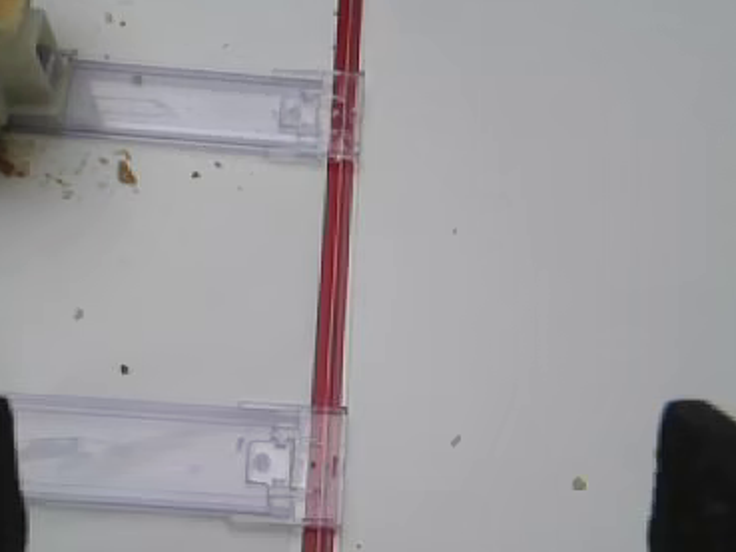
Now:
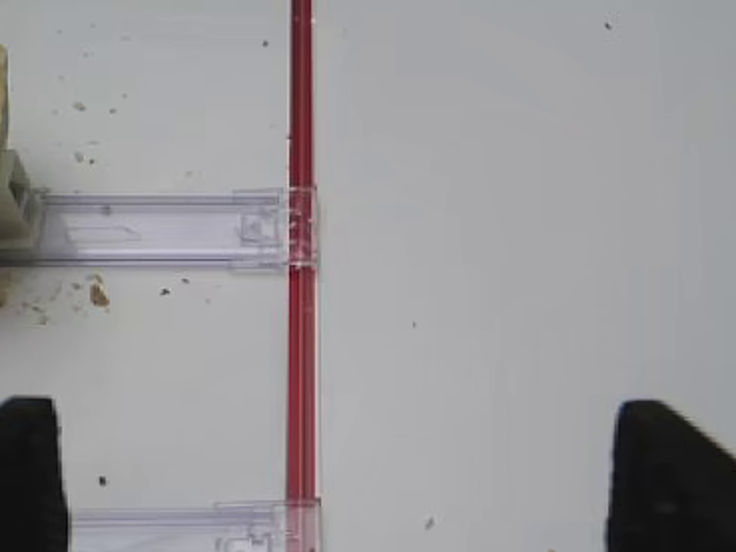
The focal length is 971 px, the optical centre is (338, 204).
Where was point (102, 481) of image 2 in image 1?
[124, 369]
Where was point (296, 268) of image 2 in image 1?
[335, 160]
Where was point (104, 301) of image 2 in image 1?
[132, 180]
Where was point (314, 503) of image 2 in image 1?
[340, 411]
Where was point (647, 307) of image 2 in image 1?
[702, 233]
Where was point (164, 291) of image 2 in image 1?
[195, 174]
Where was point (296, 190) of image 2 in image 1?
[340, 74]
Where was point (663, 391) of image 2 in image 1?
[710, 323]
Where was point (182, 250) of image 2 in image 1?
[216, 130]
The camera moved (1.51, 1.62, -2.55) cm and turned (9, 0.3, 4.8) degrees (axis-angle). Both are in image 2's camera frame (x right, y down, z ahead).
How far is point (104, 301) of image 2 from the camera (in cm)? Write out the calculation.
Match in image 1: (132, 180)
Lens distortion: small
Without the rotation = (132, 180) rotated by (-9, -0.3, -4.8) degrees = (130, 351)
Parallax in y = 351 - 301 = 50 px
Pixels from centre = 351 - 204 = 147 px
Depth = (focal length * move down - pixels from centre * move ahead) / parallax = (971 * 1.62 - 147 * (-2.55)) / 50 = (1573.02 - (-374.85)) / 50 = 1947.87 / 50 = 39.0 cm
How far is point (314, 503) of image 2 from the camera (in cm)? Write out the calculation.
Match in image 1: (340, 411)
Lens distortion: small
Without the rotation = (340, 411) rotated by (-9, -0.3, -4.8) degrees = (360, 576)
Parallax in y = 576 - 503 = 73 px
Pixels from centre = 576 - 204 = 372 px
Depth = (focal length * move down - pixels from centre * move ahead) / parallax = (971 * 1.62 - 372 * (-2.55)) / 73 = (1573.02 - (-948.6)) / 73 = 2521.62 / 73 = 34.5 cm
